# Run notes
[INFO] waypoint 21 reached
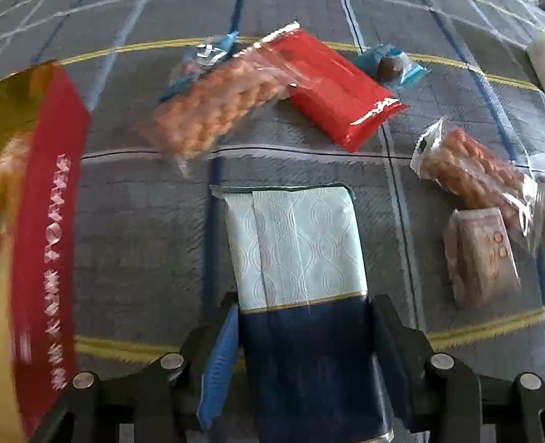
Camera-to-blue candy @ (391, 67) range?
~18.4 centimetres.
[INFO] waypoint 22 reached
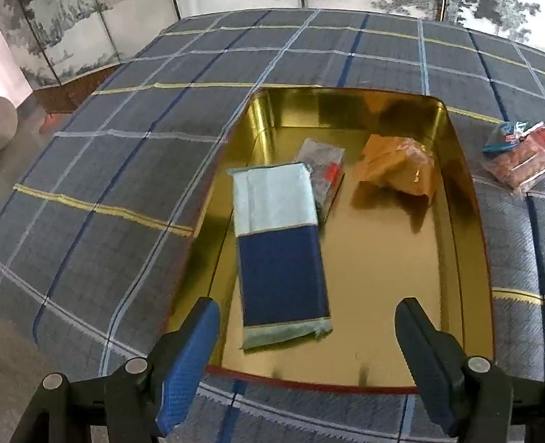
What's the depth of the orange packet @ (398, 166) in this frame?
~22.2 centimetres.
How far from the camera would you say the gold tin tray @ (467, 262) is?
~17.6 centimetres.
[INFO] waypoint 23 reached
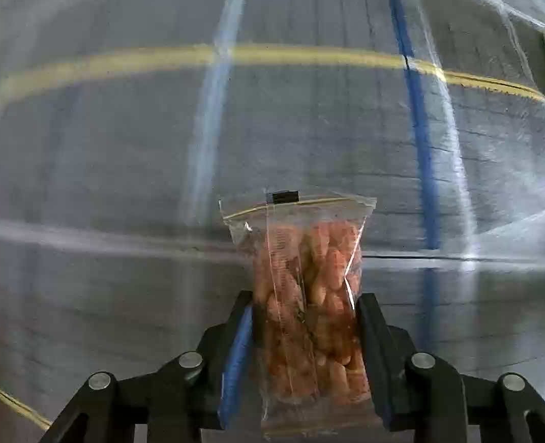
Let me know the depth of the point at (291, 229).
~11.8 centimetres.
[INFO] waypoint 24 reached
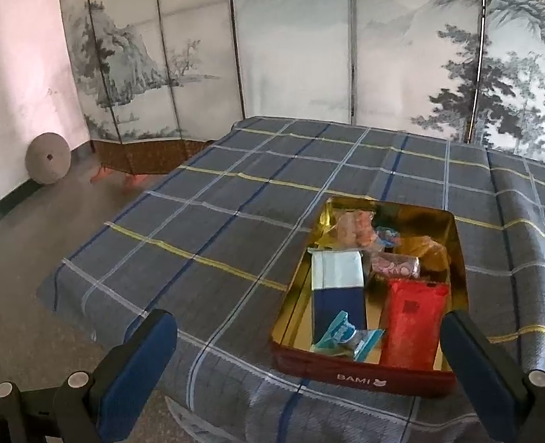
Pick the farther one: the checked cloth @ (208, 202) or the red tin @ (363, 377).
The checked cloth.
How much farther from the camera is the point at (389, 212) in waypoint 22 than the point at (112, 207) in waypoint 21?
7.1 centimetres.
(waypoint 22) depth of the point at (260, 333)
~18.5 centimetres.
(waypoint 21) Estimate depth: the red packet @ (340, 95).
~17.9 centimetres.
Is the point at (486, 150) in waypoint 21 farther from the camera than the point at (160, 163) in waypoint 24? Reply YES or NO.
NO.
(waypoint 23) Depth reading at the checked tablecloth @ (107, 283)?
~13.6 centimetres.
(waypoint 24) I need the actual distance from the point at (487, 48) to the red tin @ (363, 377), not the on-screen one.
~114.0 centimetres.
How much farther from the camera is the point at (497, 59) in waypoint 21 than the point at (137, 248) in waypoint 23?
10.0 centimetres.
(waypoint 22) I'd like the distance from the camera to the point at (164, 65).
~46.8 centimetres.
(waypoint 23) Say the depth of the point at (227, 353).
~8.4 centimetres.
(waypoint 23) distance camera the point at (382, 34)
~15.4 centimetres.
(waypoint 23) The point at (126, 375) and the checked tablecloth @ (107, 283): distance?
~4.6 centimetres.
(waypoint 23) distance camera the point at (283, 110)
~14.7 centimetres.
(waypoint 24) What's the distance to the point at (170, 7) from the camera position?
~123.9 centimetres.
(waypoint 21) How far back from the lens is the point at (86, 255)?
~15.0 centimetres.
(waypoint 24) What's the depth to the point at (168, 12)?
~126.3 centimetres.
